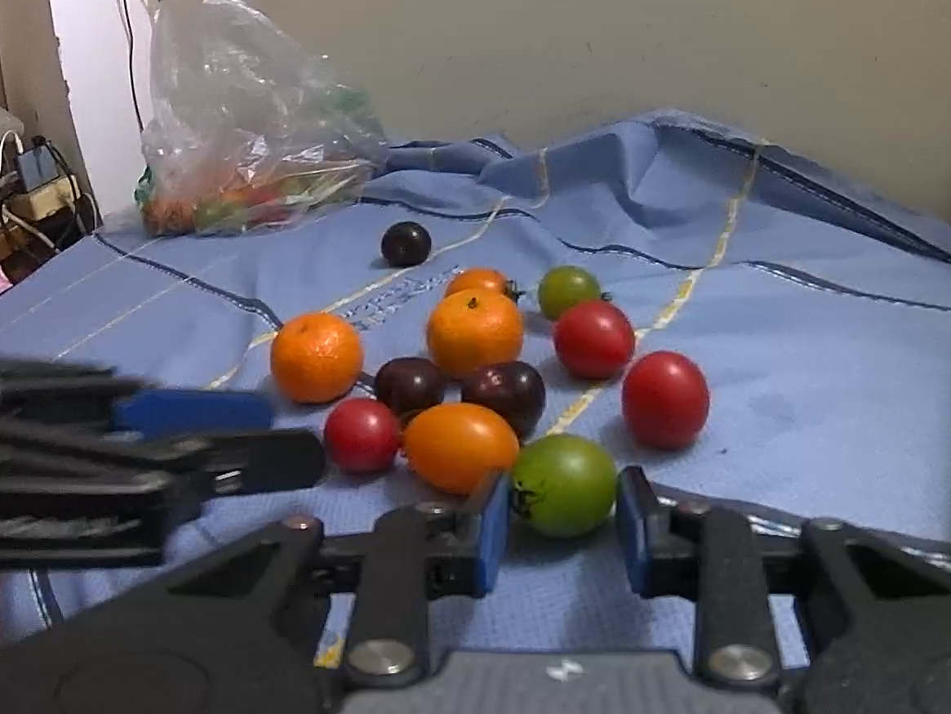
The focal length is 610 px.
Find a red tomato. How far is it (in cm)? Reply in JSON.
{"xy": [663, 394], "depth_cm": 18.4}
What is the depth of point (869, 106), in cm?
33.5
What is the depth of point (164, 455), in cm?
11.2
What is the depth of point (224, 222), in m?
0.44
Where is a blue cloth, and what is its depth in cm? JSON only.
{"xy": [830, 320], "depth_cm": 25.5}
